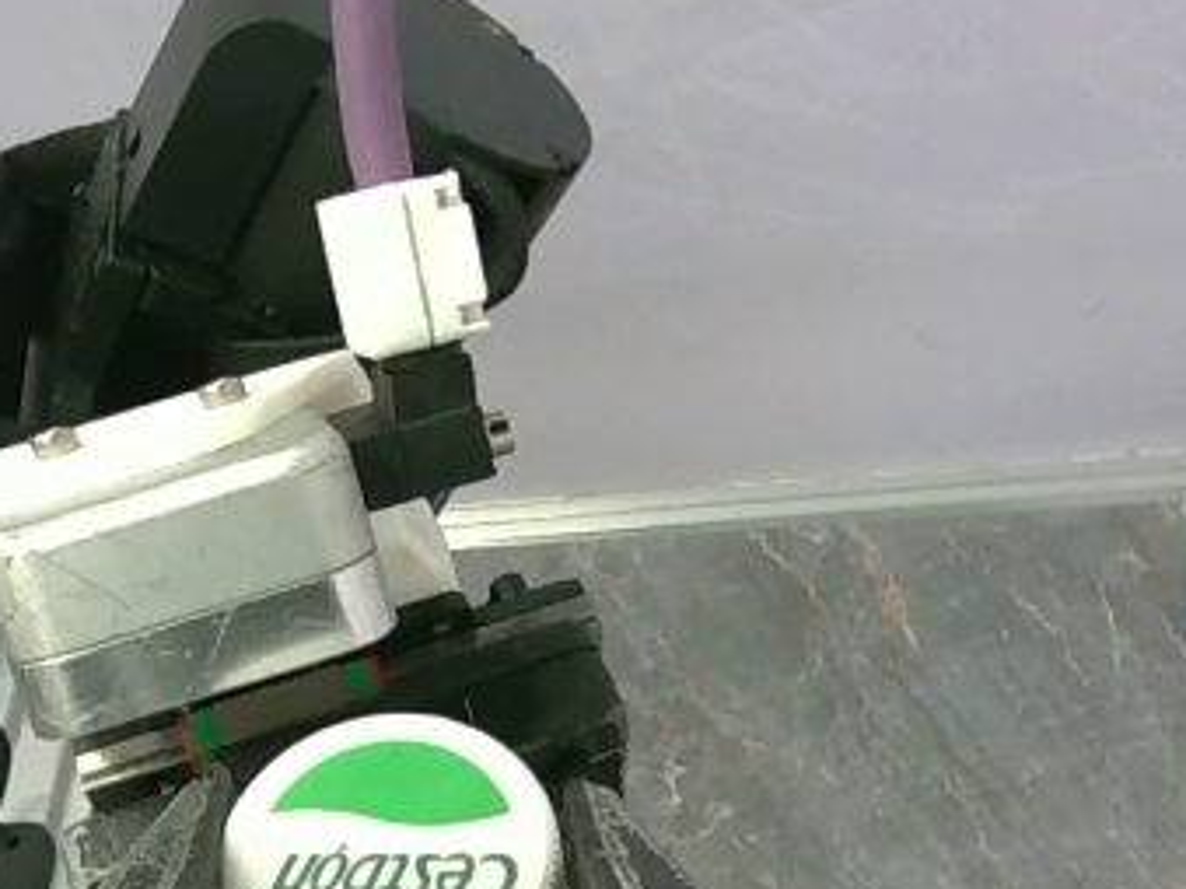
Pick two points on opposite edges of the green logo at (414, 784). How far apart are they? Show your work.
Physical span: about 2.0 cm
Edges: (292, 784), (495, 784)
Apparent span = 495 - 292 = 203 px
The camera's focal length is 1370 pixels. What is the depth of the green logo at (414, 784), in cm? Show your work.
Distance from the camera = focal length * physical span / apparent span = 1370 * 2.0 / 203 = 13.5 cm
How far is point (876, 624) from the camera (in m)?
0.562
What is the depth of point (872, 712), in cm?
53.7
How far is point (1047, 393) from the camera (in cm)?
63.2
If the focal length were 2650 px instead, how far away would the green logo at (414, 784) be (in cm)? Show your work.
Distance from the camera = focal length * physical span / apparent span = 2650 * 2.0 / 203 = 26.1 cm
